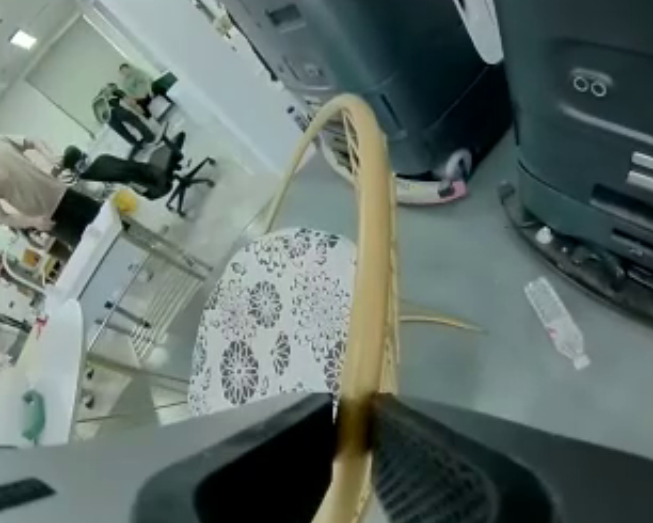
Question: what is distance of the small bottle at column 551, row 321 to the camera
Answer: Somewhere near 25.1 in.

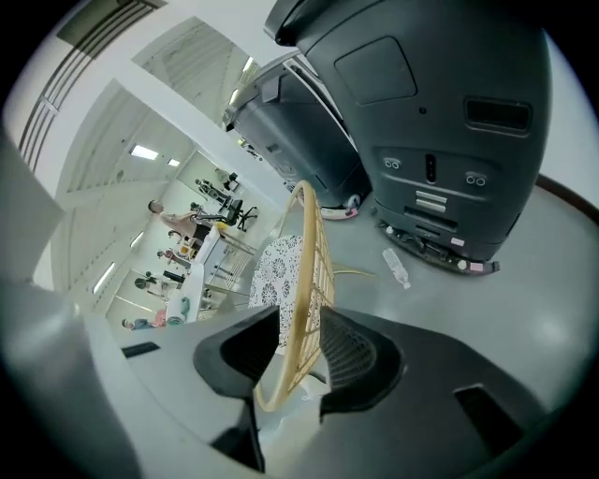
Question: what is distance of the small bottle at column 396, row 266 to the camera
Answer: Somewhere near 25.4 in.

